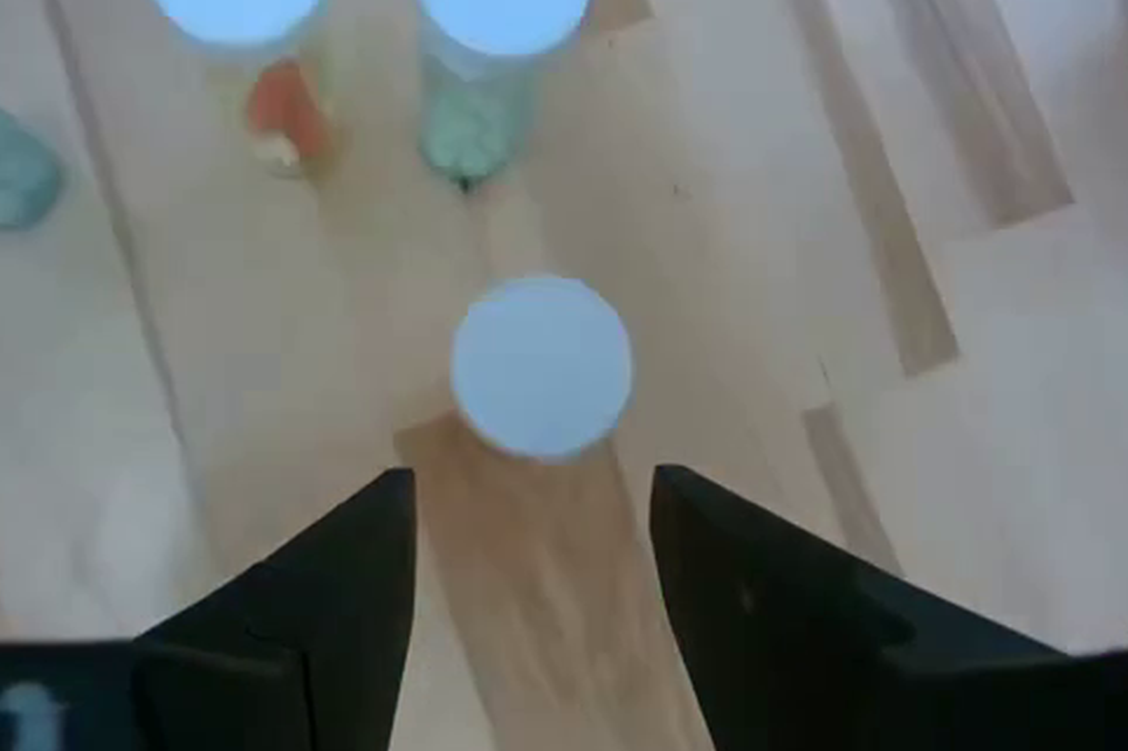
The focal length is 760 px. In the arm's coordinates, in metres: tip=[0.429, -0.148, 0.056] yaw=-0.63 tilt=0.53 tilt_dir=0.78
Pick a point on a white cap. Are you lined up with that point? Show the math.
White cap: pixel (544, 361)
Going straight down, the gripper lands at: (496, 501)
Gap right in the image ~ 0.000 m
Gap up in the image ~ 0.020 m
Image right, in the arm's axes = (cos(yaw), sin(yaw)) = (cos(-0.63), sin(-0.63)) = (0.808, -0.589)
Image up, in the arm's axes = (-sin(yaw), cos(yaw)) = (0.589, 0.808)
Move = gap right * image right + gap up * image up = 0.000 * (0.808, -0.589) + 0.020 * (0.589, 0.808) = (0.012, 0.016) m
New position = tip + move = (0.429, -0.148) + (0.012, 0.016) = (0.441, -0.132) m
Distance to move = sqrt(0.012**2 + 0.016**2) = 0.02000 m
Lined up (within 0.02 m)? 0.02000 >= 0.02, so no
